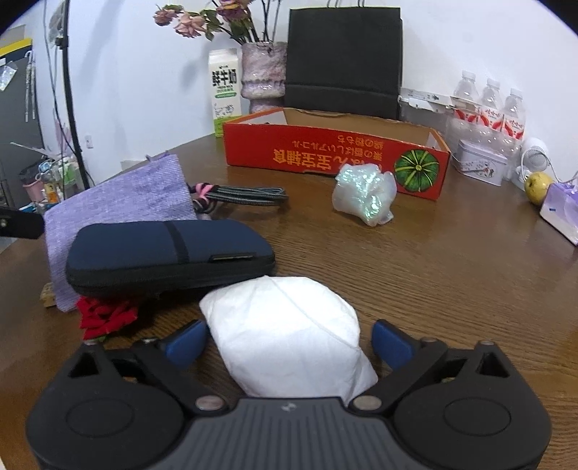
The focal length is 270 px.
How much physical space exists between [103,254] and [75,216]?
0.322 feet

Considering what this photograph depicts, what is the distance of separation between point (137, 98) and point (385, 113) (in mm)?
992

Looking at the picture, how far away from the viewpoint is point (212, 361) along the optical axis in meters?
0.134

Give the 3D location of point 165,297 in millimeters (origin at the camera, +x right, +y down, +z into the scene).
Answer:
(-90, 27, 180)

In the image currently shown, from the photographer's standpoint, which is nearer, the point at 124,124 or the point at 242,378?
the point at 242,378

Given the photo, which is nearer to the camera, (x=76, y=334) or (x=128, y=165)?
(x=76, y=334)

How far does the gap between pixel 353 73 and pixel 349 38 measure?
0.082 meters

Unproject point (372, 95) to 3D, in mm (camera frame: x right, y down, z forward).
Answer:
(167, -329, 446)

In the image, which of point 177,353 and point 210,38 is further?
point 210,38

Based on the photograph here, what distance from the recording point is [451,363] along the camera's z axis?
0.076m

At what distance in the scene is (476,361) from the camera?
0.218ft

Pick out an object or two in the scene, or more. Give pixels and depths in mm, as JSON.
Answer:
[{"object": "open red cardboard box", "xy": [325, 156], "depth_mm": 337}, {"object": "navy zippered hard case", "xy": [168, 253], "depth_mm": 141}]

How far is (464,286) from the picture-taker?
0.188 m

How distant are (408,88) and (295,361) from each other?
650 mm

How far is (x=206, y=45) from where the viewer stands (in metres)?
0.615

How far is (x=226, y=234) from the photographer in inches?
7.05

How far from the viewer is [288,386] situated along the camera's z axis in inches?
4.28

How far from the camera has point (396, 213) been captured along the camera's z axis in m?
0.282
